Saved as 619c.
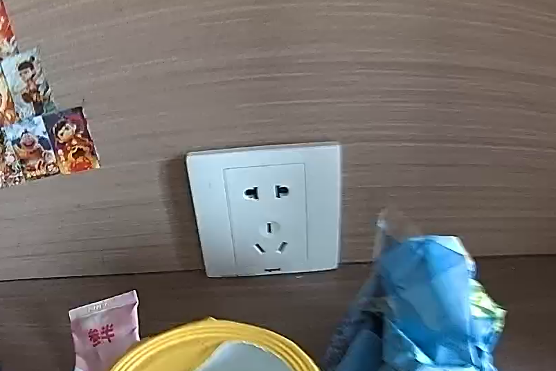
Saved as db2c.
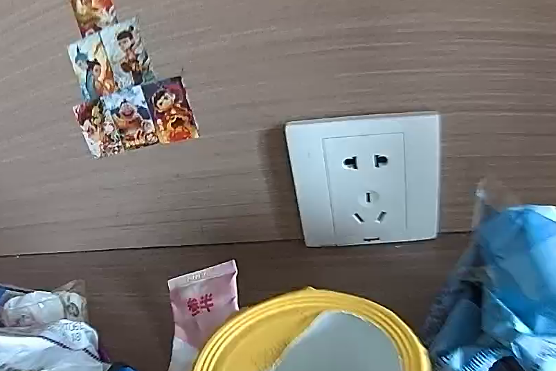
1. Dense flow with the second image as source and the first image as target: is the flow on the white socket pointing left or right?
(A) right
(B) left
(B) left
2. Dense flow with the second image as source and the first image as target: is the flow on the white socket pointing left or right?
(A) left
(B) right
(A) left
